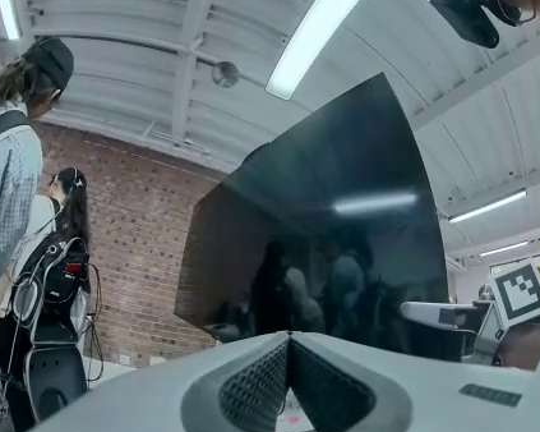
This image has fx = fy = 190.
Q1. Point (169, 145) or the brick wall at pixel (138, 249), farther from camera?
A1. point (169, 145)

Q2. Please determine how far apart point (455, 285) and the brick wall at pixel (138, 249) are. In centimetres, please.
A2. 688

Q3. Let me know the depth of point (455, 285). In centimetres, please.
A3. 374

